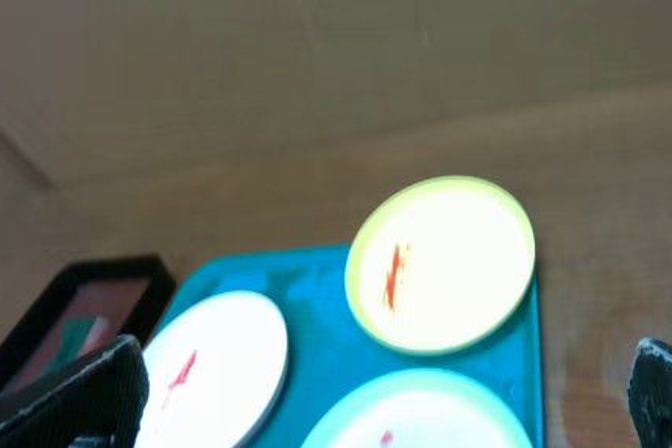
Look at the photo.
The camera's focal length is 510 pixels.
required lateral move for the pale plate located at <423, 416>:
Right
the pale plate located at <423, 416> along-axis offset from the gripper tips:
0.21 m
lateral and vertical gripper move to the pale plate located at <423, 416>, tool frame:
0.03 m to the right; 0.26 m down
